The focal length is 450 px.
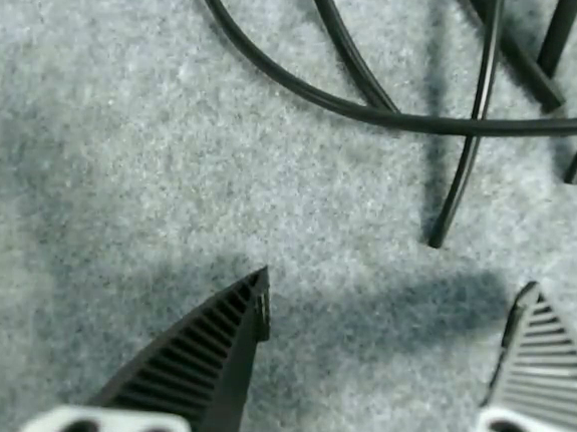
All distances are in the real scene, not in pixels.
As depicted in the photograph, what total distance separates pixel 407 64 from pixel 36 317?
13.7 cm

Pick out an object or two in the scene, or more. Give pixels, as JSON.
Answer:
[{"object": "black cords", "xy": [374, 113]}]

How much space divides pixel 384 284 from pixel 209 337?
51 millimetres

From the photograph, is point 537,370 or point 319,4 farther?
point 319,4

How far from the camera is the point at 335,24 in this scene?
0.125 m

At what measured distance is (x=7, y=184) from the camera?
0.147m

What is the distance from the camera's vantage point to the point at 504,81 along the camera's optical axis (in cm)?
12.1

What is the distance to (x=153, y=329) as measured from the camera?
0.455ft

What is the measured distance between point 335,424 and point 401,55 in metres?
0.104

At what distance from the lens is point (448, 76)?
0.404ft

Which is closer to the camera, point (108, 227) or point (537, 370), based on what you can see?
point (537, 370)

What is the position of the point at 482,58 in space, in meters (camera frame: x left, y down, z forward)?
(-0.048, -0.039, 0.114)

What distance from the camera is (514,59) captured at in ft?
0.390

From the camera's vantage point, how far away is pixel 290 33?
13.1 centimetres

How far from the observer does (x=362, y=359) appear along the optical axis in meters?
0.125

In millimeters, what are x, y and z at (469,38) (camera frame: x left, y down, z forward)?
(-49, -48, 122)

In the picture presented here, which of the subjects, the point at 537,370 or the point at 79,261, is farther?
the point at 79,261
